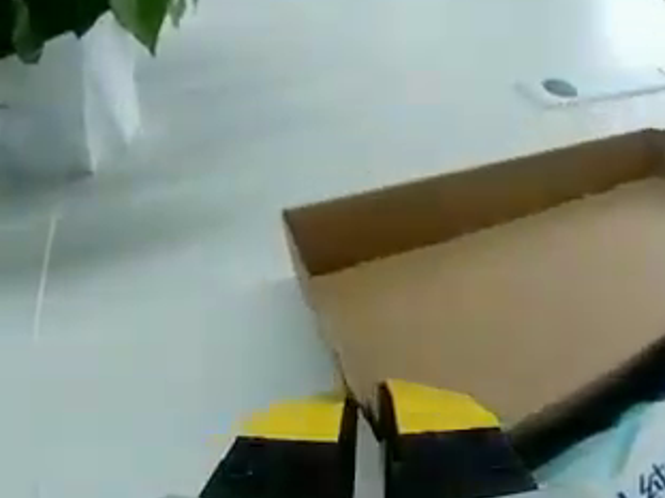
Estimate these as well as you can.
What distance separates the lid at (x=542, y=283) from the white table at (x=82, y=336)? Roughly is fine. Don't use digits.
ten inches
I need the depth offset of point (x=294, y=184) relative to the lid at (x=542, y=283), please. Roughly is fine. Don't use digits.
five inches
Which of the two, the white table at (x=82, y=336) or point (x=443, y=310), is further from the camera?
the white table at (x=82, y=336)
